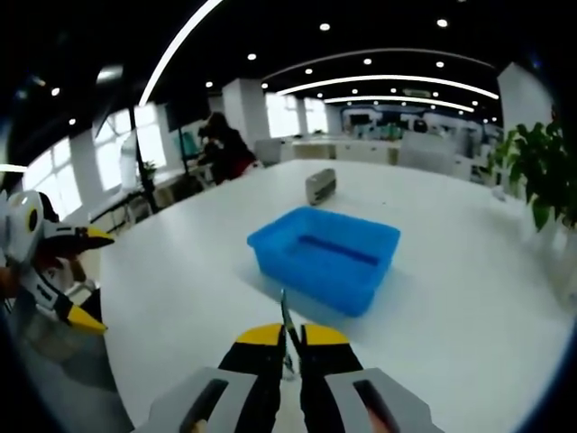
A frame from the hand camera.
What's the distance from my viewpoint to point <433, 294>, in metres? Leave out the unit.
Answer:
0.180
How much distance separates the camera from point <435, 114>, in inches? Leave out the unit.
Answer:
123.7
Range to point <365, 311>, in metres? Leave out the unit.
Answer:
0.181
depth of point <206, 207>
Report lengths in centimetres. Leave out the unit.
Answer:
54.9
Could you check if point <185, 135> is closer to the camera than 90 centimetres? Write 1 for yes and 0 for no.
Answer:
0
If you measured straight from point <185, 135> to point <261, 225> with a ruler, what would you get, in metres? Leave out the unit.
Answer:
1.569
